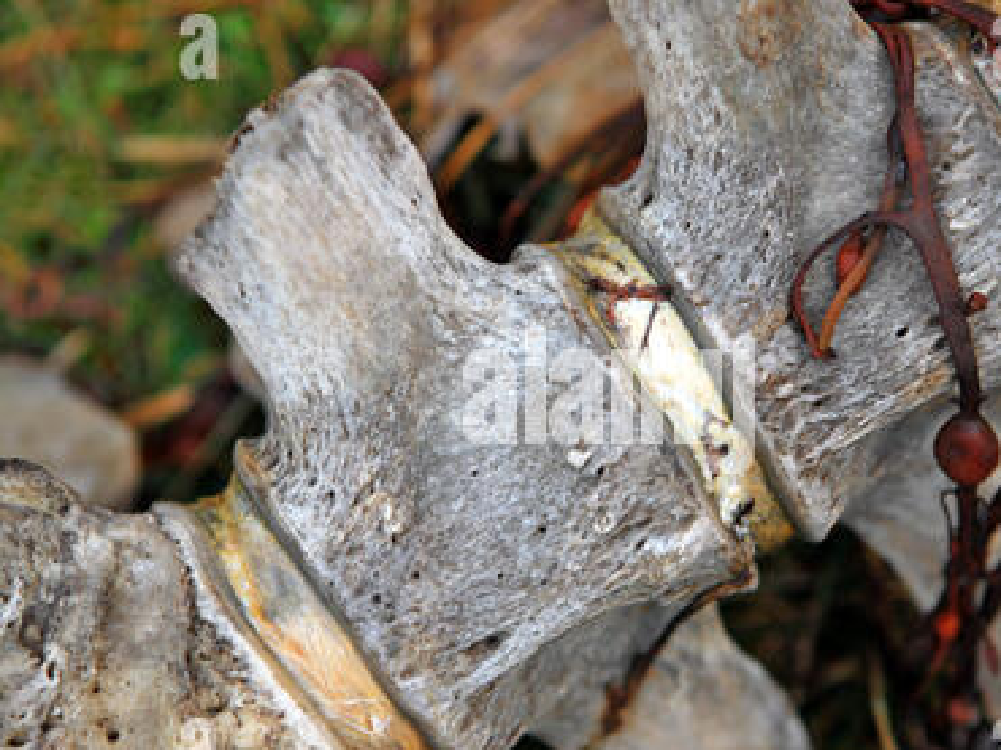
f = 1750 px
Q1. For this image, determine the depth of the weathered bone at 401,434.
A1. About 43.7 cm

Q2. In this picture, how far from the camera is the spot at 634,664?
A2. About 50.3 cm

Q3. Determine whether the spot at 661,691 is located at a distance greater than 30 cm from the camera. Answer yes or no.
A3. Yes

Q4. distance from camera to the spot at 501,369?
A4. About 43.1 cm

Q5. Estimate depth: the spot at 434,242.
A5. About 43.3 cm

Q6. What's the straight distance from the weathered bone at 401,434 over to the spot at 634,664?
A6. About 11.0 cm

